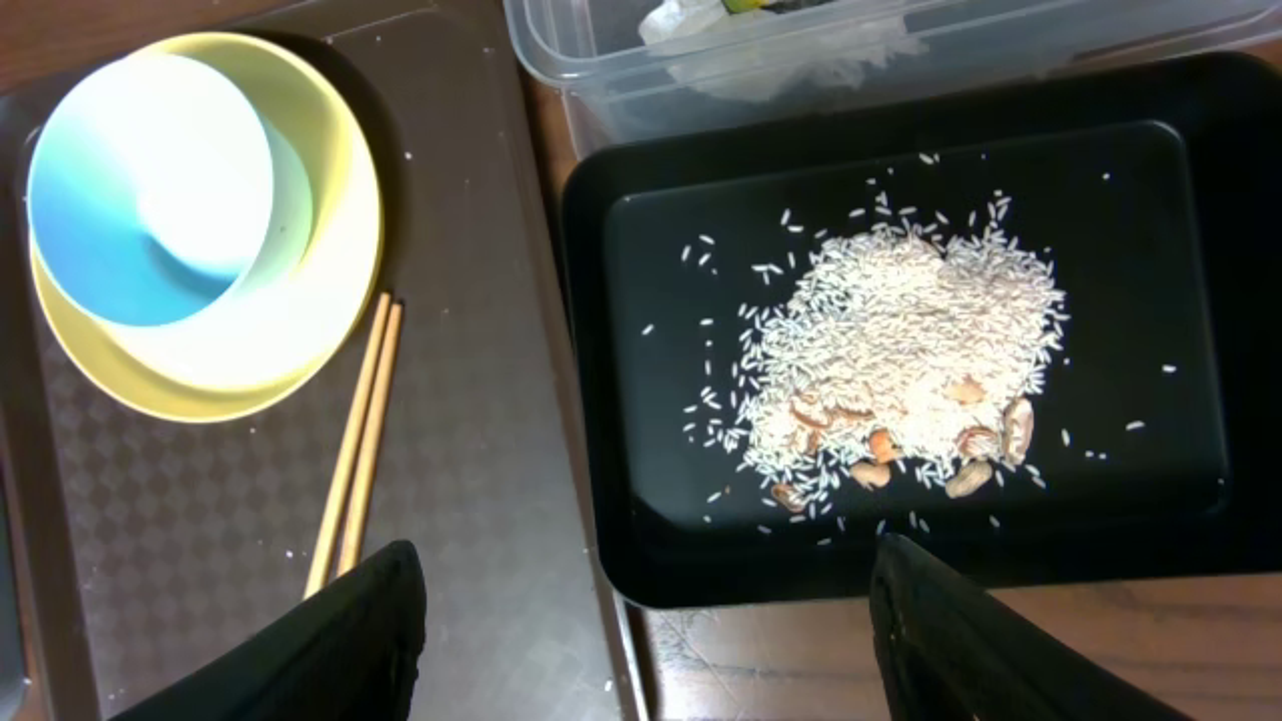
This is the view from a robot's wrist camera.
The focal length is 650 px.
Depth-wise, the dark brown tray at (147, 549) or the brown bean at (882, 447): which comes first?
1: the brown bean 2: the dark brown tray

1

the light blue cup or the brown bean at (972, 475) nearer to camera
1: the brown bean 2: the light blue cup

1

